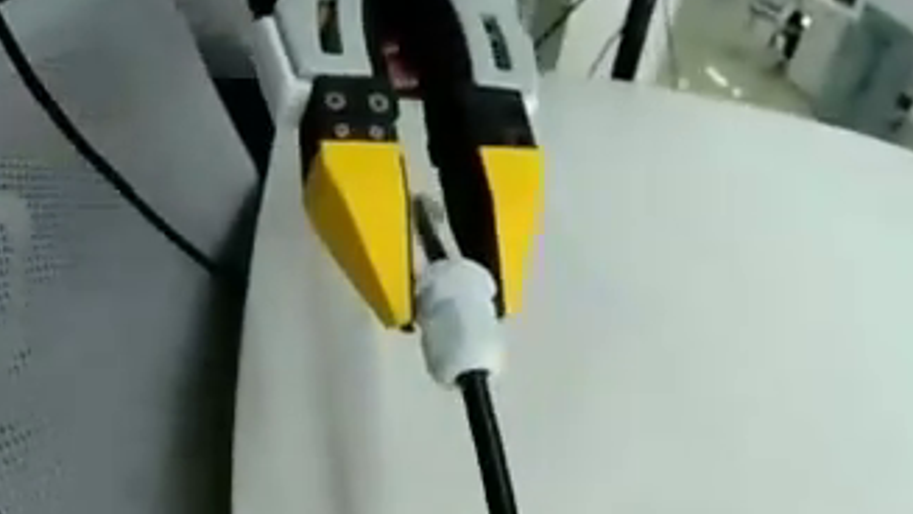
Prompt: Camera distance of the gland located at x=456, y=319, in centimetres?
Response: approx. 14.4 centimetres

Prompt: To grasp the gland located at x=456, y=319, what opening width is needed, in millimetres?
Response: approx. 19 millimetres

